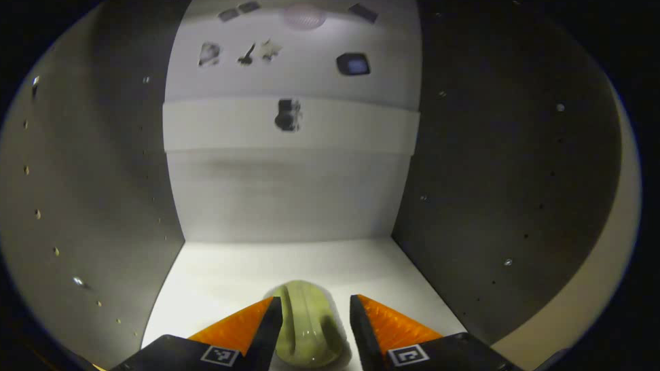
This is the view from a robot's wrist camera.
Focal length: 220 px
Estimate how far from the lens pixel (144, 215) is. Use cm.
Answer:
Approx. 17.7 cm.
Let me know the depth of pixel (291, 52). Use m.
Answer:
Approx. 0.230 m.
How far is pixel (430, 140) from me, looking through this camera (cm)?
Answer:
Approx. 28.4 cm.
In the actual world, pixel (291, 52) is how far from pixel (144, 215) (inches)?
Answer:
Approx. 11.4 in.
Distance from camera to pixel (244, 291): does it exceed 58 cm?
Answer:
Nope.
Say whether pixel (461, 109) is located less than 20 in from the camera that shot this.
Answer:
Yep.
